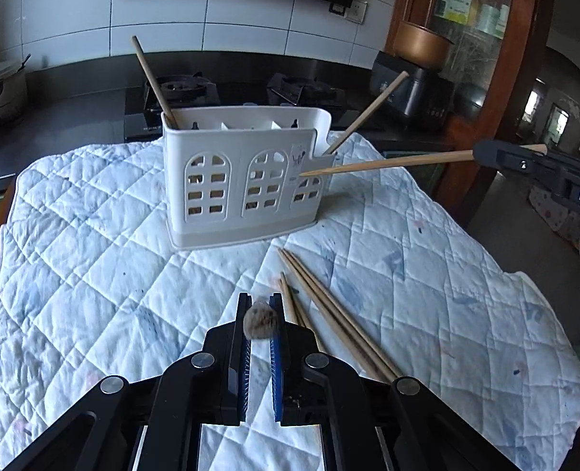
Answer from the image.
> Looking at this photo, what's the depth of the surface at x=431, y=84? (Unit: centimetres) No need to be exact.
The surface at x=431, y=84 has a depth from the camera of 83 centimetres.
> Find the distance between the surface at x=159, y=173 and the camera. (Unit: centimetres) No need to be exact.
The surface at x=159, y=173 appears at a camera distance of 42 centimetres.
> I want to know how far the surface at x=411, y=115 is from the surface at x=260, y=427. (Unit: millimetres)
distance from the surface at x=411, y=115 to the surface at x=260, y=427 is roughly 1005 millimetres
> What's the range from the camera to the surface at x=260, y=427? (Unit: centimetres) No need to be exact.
The surface at x=260, y=427 is at a depth of 20 centimetres.
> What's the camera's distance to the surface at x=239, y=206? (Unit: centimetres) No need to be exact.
The camera is separated from the surface at x=239, y=206 by 31 centimetres.
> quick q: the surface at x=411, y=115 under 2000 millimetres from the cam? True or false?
True.
